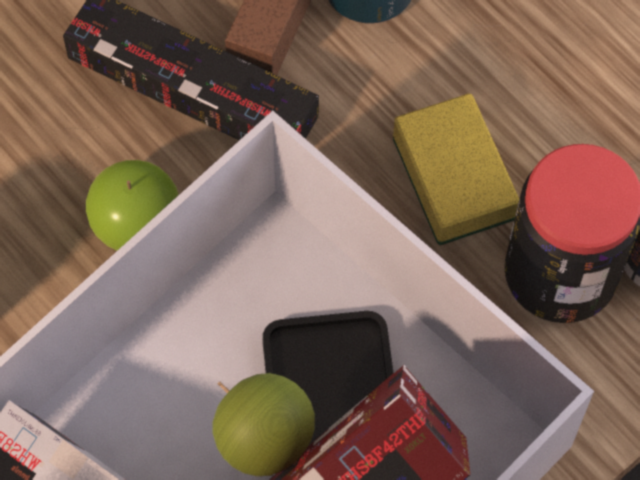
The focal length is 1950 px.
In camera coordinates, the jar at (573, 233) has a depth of 1.32m.
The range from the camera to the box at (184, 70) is 1.48m.
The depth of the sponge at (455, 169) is 1.45m.
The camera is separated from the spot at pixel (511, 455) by 1.40m.
